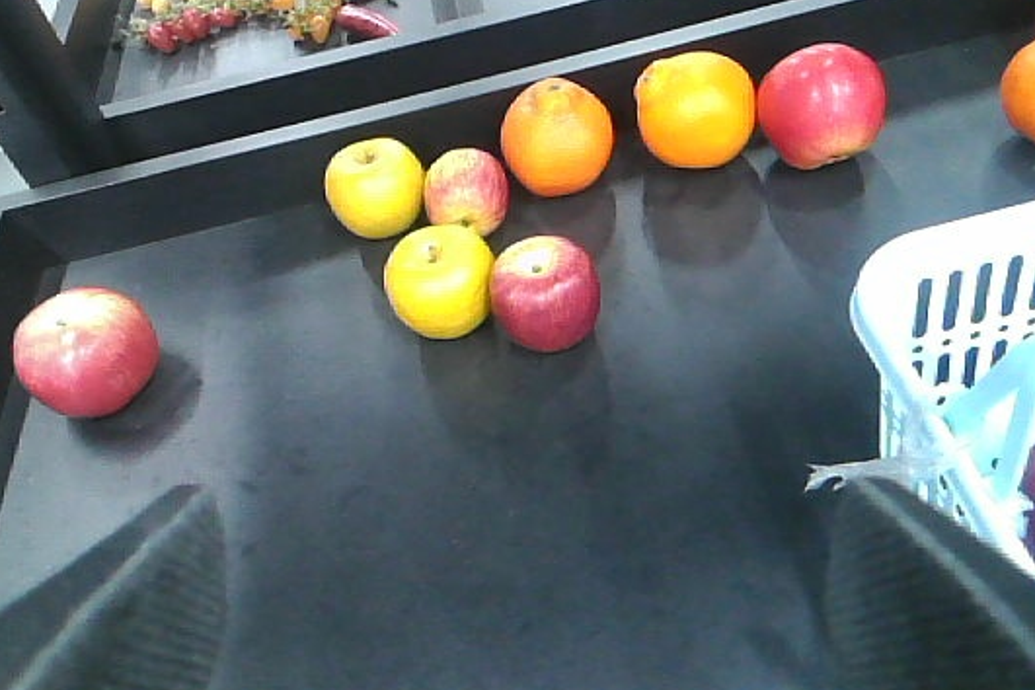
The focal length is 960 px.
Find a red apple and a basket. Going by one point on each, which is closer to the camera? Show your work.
Red apple: pixel (88, 344), depth ~ 66.2 cm
Basket: pixel (963, 320), depth ~ 52.8 cm
Compare the depths: 52.8 < 66.2
Closer to the camera: basket
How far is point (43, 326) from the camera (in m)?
0.666
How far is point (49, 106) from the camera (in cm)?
79.8
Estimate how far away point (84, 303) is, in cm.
67.9
